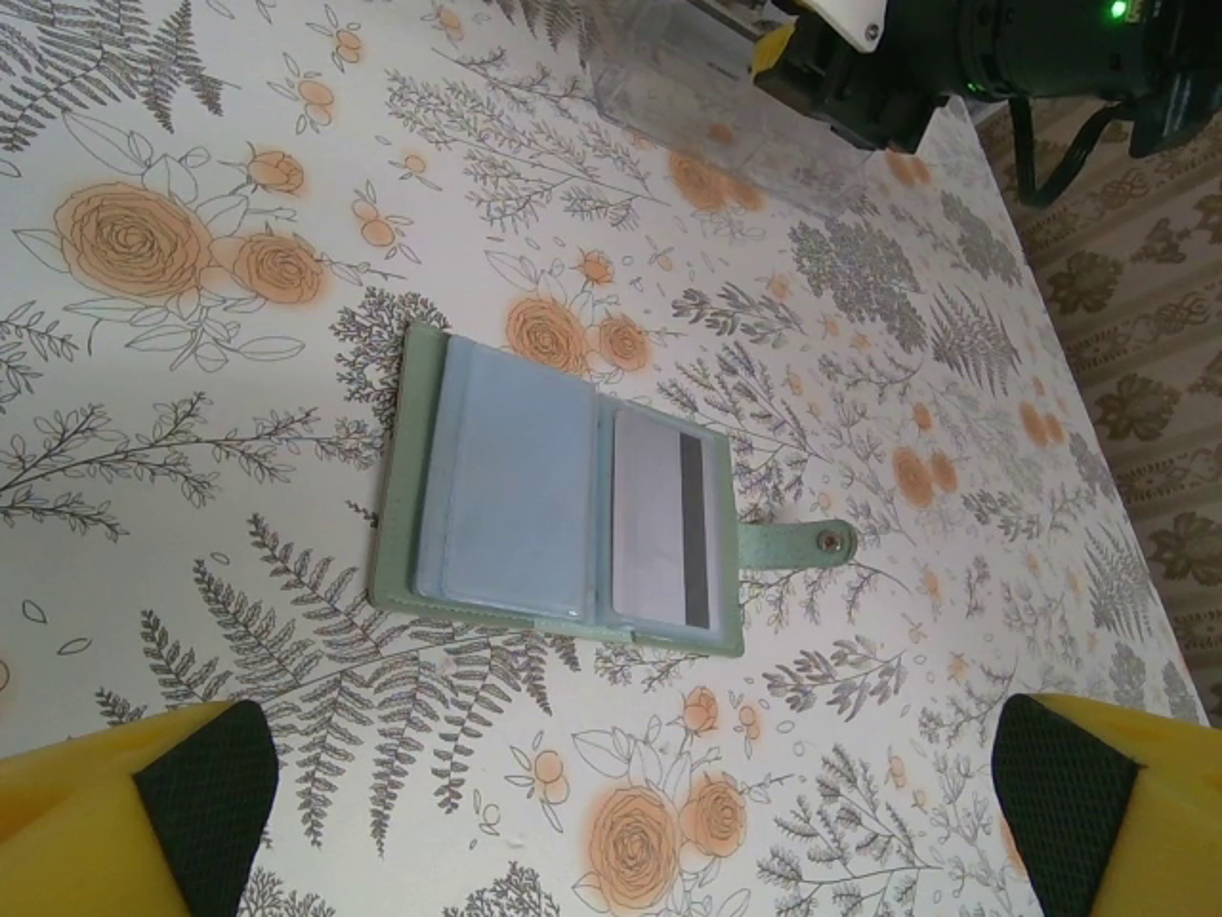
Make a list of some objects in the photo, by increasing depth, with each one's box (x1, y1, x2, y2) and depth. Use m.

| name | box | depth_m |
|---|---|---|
| green card holder | [369, 325, 857, 657] | 0.330 |
| clear plastic container | [590, 0, 871, 216] | 0.426 |

